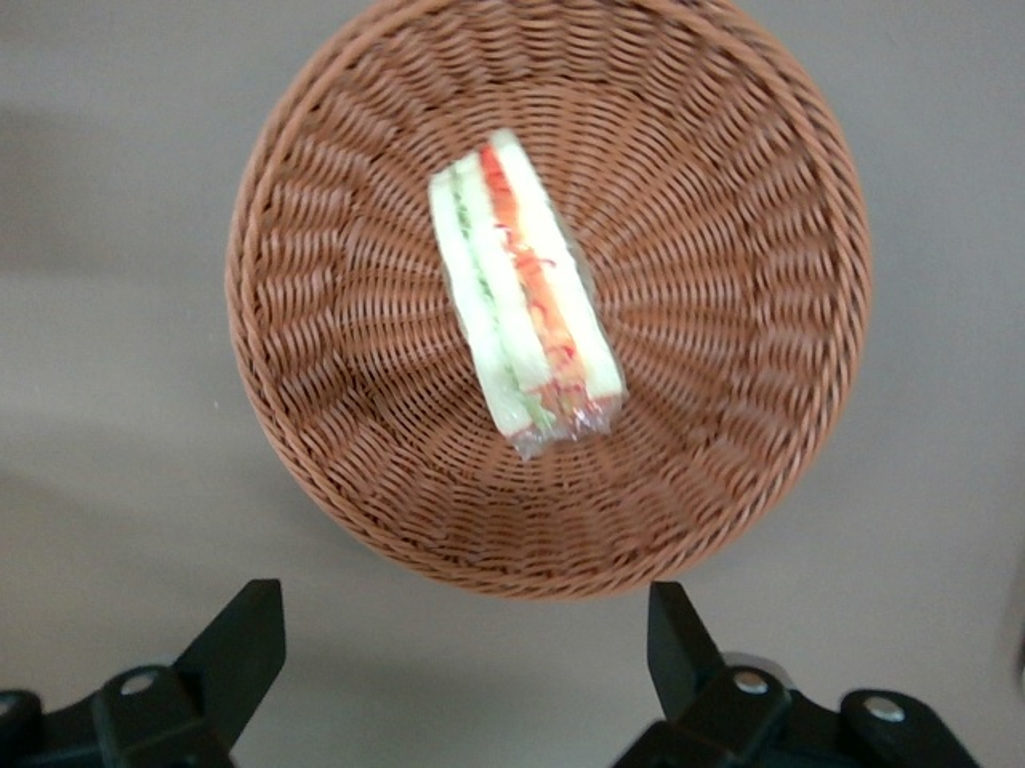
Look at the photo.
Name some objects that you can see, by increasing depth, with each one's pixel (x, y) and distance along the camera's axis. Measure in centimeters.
1. wrapped sandwich: [546, 370]; 21.7 cm
2. brown wicker basket: [707, 184]; 30.5 cm

